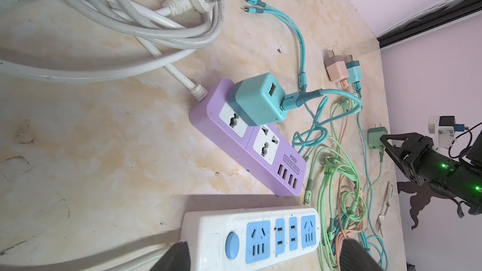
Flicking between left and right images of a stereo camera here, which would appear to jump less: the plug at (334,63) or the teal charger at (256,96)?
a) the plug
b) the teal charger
a
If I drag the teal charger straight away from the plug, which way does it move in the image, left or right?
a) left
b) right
a
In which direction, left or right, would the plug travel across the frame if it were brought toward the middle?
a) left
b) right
a
